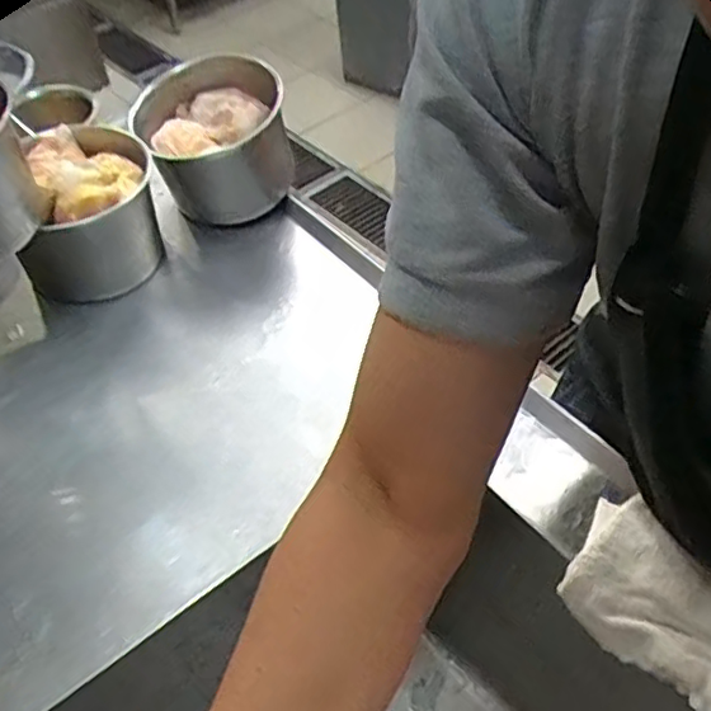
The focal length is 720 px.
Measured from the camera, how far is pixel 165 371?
2.087 feet

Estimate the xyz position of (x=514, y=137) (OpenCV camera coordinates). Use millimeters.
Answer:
(59, -80, 267)

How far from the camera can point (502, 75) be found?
0.847 feet

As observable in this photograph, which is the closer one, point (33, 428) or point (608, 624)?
point (608, 624)

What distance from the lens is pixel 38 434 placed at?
1.897ft

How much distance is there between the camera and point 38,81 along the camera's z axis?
35.17 inches

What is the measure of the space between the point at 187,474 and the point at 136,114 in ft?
1.27

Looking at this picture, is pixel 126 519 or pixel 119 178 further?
pixel 119 178

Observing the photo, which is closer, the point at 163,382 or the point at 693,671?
the point at 693,671

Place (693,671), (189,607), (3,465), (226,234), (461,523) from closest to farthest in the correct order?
(461,523)
(693,671)
(189,607)
(3,465)
(226,234)

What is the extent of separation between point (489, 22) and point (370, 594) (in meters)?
0.24

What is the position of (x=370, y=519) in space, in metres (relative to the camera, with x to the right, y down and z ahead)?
(0.007, 0.075, 0.333)

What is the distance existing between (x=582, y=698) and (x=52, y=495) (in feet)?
1.60

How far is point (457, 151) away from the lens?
0.28 metres

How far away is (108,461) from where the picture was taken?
57.0 centimetres

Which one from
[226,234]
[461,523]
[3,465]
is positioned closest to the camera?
[461,523]

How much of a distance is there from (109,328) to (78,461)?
13.7cm

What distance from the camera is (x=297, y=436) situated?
594mm

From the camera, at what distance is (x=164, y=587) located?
50.5 cm

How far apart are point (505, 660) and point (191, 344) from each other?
1.379 feet

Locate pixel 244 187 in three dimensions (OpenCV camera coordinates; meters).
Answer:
(-0.114, -0.172, 0.742)

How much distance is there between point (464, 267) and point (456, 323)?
0.90 inches

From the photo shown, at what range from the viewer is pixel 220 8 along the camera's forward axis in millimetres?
2518
